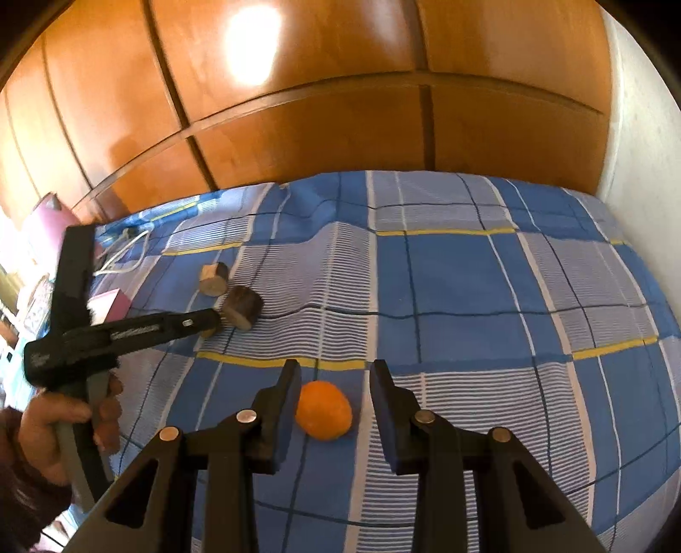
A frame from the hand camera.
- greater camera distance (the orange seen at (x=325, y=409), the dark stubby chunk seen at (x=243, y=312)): the dark stubby chunk
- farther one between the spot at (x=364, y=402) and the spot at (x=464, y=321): the spot at (x=464, y=321)
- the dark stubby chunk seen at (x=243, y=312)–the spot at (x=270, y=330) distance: 3.0 cm
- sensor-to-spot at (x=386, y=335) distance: 20.0 cm
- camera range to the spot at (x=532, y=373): 15.1 cm
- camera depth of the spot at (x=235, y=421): 7.2 cm
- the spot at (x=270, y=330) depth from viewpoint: 22.5 cm
